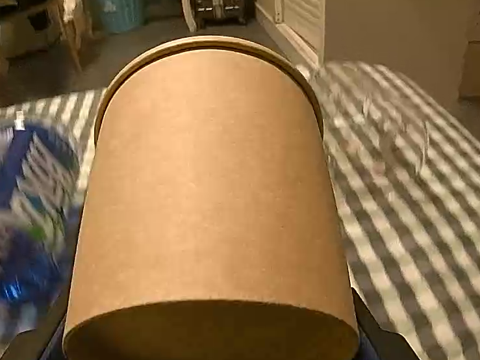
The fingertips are 2 in off the work surface.
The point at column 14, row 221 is 2 in above the work surface.
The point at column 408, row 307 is 0 in above the work surface.
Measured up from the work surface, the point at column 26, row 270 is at 1 in.
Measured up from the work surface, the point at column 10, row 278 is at 1 in.
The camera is 6 in above the work surface.
